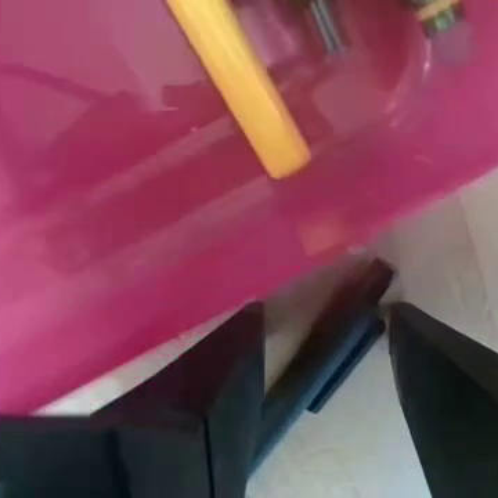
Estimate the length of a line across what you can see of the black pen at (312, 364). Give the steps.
Physical size ≈ 1.3 cm
Edges: (296, 354), (340, 384)
Apparent size = √((340 − 296)² + (384 − 354)²) = 53 px
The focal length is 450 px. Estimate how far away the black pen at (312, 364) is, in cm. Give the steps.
Distance = focal length × physical size / apparent size = 450 × 1.3 / 53 = 11.0 cm
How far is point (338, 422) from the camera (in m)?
0.112
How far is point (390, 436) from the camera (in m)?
0.112
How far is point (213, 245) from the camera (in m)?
0.102
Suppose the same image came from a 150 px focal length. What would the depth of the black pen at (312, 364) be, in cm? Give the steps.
Distance = focal length × physical size / apparent size = 150 × 1.3 / 53 = 3.7 cm
